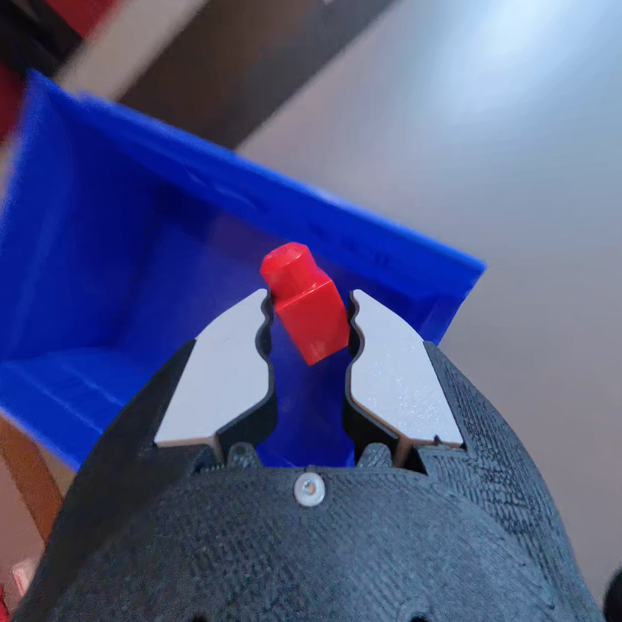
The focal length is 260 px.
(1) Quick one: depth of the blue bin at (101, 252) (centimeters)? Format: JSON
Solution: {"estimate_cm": 23.6}
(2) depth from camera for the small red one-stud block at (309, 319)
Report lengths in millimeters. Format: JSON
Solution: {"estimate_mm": 129}
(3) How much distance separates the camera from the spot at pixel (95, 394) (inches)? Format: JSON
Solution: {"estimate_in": 8.6}
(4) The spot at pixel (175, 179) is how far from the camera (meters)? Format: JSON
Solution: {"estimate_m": 0.232}
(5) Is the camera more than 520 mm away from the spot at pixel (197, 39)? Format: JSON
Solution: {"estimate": false}
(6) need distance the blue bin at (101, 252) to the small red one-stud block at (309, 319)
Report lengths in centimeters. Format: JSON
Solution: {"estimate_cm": 22.5}
